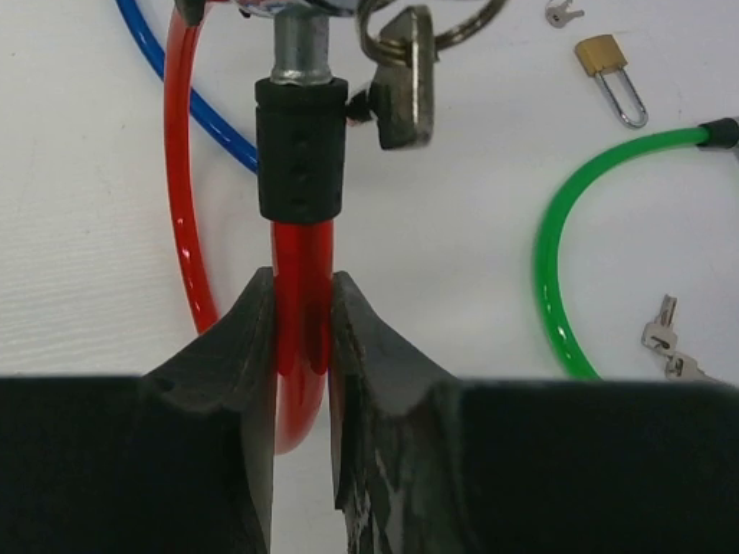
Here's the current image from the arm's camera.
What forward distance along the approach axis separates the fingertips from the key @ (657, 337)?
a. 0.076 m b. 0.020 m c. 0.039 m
a
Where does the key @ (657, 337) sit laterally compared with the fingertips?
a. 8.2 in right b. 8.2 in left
a
